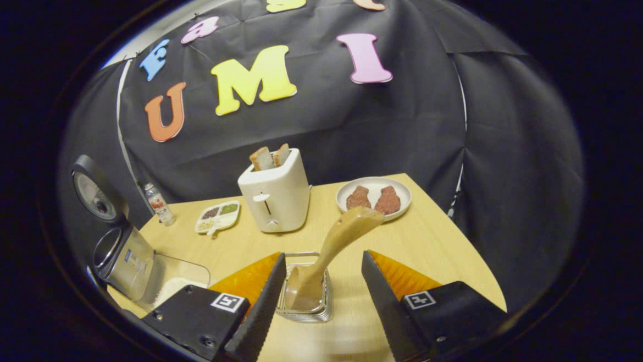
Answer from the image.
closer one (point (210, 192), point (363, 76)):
Point (363, 76).
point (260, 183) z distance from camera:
0.35 metres.
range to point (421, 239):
0.31 metres.
